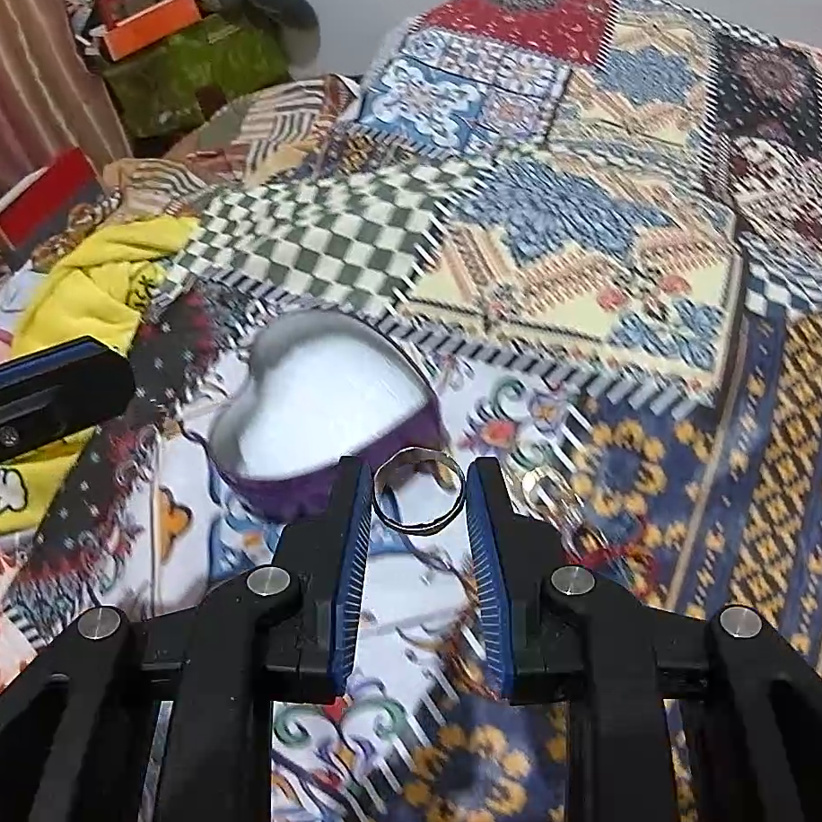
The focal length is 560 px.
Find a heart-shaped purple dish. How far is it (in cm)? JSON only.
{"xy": [329, 391], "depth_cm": 25.3}
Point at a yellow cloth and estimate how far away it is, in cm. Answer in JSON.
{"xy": [100, 286], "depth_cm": 49.8}
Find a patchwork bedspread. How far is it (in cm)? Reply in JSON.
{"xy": [663, 249], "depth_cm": 27.5}
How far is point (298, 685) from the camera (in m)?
0.065
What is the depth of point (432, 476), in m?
0.237
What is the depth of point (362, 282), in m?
0.324
